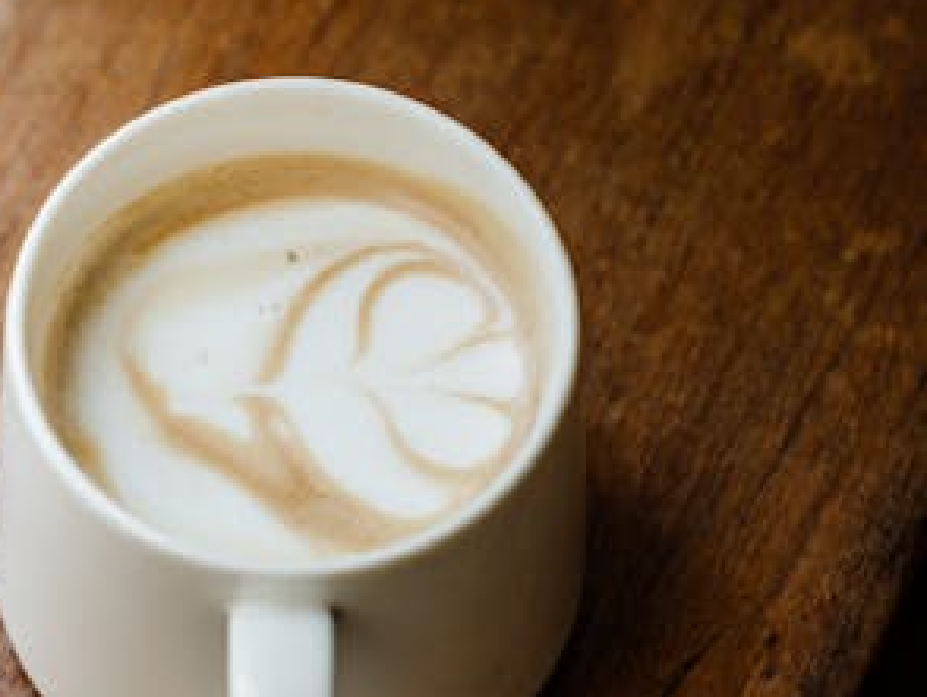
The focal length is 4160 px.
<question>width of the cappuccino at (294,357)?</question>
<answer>7.7 cm</answer>
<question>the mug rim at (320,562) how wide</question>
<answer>8.4 cm</answer>
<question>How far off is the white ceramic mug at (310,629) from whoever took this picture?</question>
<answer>60.8 cm</answer>
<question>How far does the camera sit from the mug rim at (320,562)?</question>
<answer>61.1 cm</answer>
